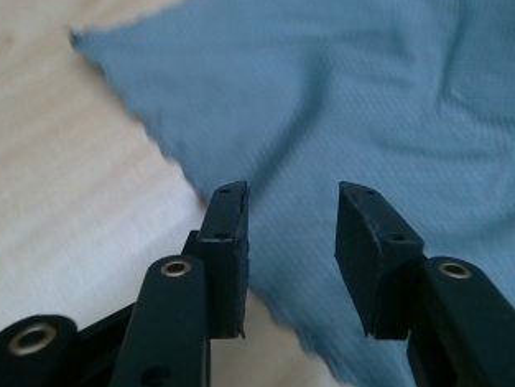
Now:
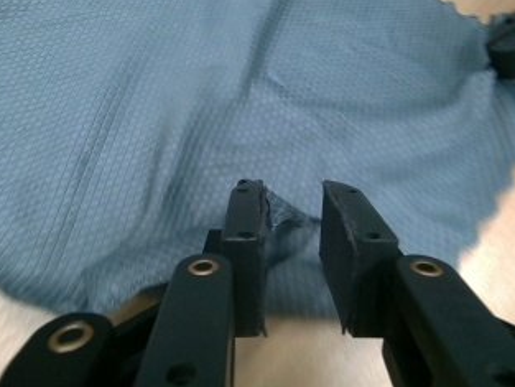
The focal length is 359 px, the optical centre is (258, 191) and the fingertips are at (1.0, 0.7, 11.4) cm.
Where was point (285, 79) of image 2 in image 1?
[467, 97]
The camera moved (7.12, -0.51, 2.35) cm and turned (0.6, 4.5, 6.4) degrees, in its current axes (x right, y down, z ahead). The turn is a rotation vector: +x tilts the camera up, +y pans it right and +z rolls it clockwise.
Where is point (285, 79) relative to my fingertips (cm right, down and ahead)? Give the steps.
Match in image 1: (467, 97)
Lens distortion: small
Corrected for the turn = (467, 97) rotated by (-0.6, -4.5, -6.4) degrees = (419, 84)
Disparity in x = 419 - 285 = 134 px
Pixels from centre = 419 - 258 = 161 px
Depth = (focal length * move right - pixels from centre * move ahead) / disparity = (359 * 7.12 - 161 * 2.35) / 134 = (2556.08 - 378.35) / 134 = 2177.73 / 134 = 16.3 cm
Right of the camera = (x - centre x) * depth / focal length = (285 - 258) * 16.3 / 359 = 1.2 cm
Down from the camera = (y - centre y) * depth / focal length = (79 - 191) * 16.3 / 359 = -5.1 cm
Offset = (right, down, depth) - fingertips = (1.2, -5.1, 16.3) - (1.0, 0.7, 11.4) = (0.2, -5.8, 4.9) cm
Is that point where the fingertips would close? no
